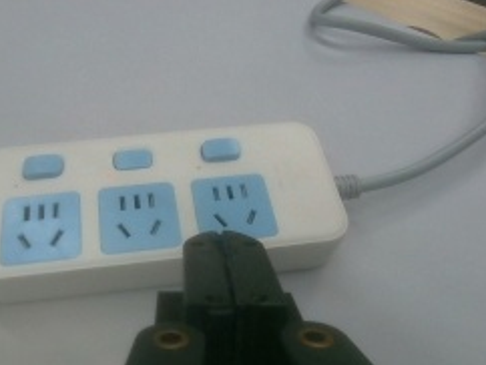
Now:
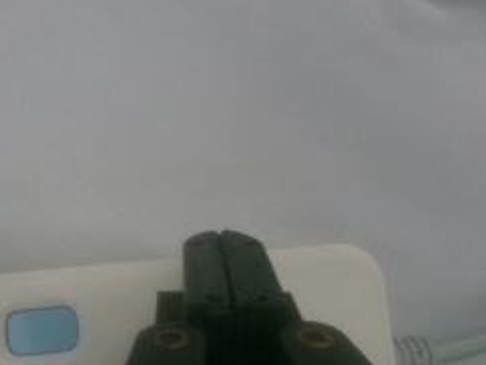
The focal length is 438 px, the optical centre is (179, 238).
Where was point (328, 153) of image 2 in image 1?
[287, 116]
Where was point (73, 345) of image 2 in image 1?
[149, 165]
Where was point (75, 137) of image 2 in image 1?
[141, 111]
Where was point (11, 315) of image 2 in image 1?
[116, 153]
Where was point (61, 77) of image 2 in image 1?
[133, 86]
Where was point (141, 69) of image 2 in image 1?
[177, 82]
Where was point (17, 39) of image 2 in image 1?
[109, 72]
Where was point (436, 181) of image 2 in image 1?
[355, 127]
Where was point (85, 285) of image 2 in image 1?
[156, 141]
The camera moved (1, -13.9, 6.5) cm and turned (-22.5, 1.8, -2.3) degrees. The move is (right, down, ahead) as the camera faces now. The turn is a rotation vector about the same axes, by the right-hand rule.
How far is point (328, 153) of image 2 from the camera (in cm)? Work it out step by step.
Same point in image 1: (287, 116)
Lens distortion: small
Without the rotation = (287, 116) rotated by (22.5, -1.8, 2.3) degrees = (304, -97)
Disparity in y = -97 - 153 = -250 px
Pixels from centre = -97 - 238 = -335 px
Depth = (focal length * move down - pixels from centre * move ahead) / disparity = (438 * (-13.9) - (-335) * 6.5) / (-250) = (-6088.2 - (-2177.5)) / (-250) = -3910.7 / (-250) = 15.6 cm
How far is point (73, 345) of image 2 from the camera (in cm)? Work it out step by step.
Same point in image 1: (149, 165)
Lens distortion: small
Without the rotation = (149, 165) rotated by (22.5, -1.8, 2.3) degrees = (136, -38)
Disparity in y = -38 - 345 = -383 px
Pixels from centre = -38 - 238 = -276 px
Depth = (focal length * move down - pixels from centre * move ahead) / disparity = (438 * (-13.9) - (-276) * 6.5) / (-383) = (-6088.2 - (-1794)) / (-383) = -4294.2 / (-383) = 11.2 cm
